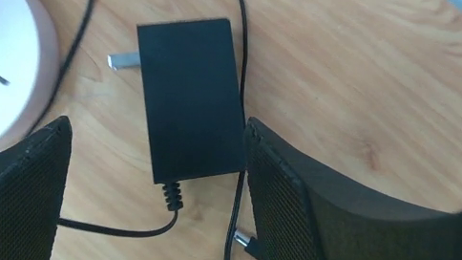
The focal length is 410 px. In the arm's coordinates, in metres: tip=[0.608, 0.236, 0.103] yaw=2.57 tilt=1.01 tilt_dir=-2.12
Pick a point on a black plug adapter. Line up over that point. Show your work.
Black plug adapter: at (196, 115)
Going straight down, the gripper lands at: (164, 127)
Gap right in the image ≈ 0.014 m
Gap up in the image ≈ 0.006 m
Image right, in the arm's axes = (cos(yaw), sin(yaw)) = (cos(2.57), sin(2.57)) = (-0.841, 0.541)
Image up, in the arm's axes = (-sin(yaw), cos(yaw)) = (-0.541, -0.841)
Move = gap right × image right + gap up × image up = 0.014 × (-0.841, 0.541) + 0.006 × (-0.541, -0.841) = (-0.015, 0.003) m
Target = tip + move = (0.608, 0.236) + (-0.015, 0.003) = (0.593, 0.239) m
Distance to move = √((-0.015)² + 0.003²) = 0.015 m
Lined up already (within 0.02 m)? 0.015 < 0.02, so yes
